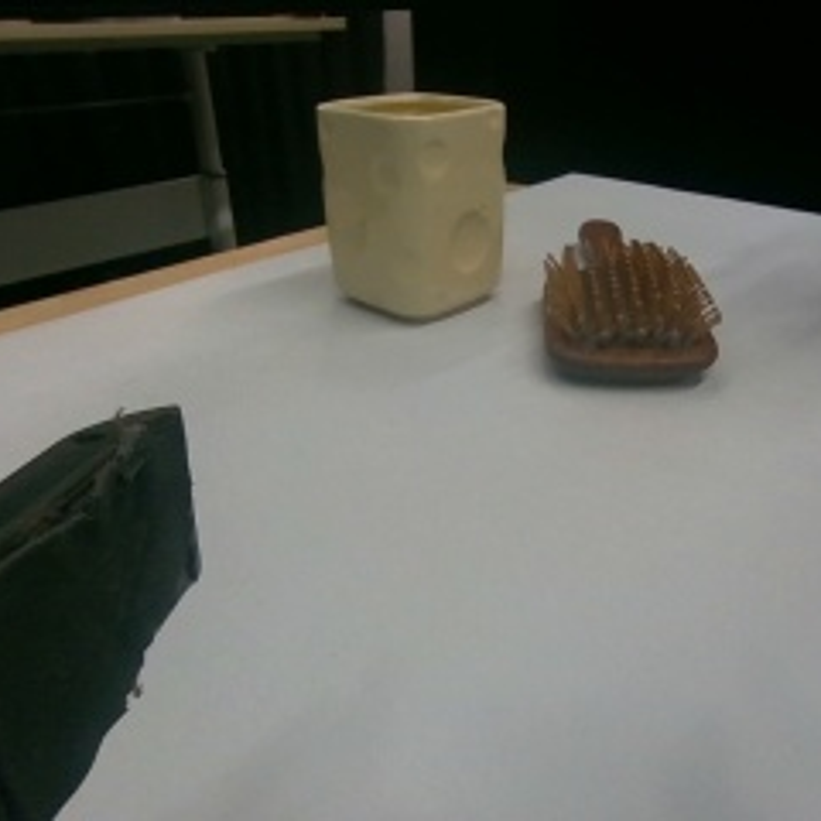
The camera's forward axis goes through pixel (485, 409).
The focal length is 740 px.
Input: Relative to the camera, where is the cup? Axes are x right, y down, z forward; units are centimetres.
Output: (-3.6, -13.0, 36.3)
Input: What would the coordinates of the hairbrush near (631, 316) be in the camera's reference frame (x right, y down, z forward), in centimetres?
Output: (6.9, -4.4, 34.9)
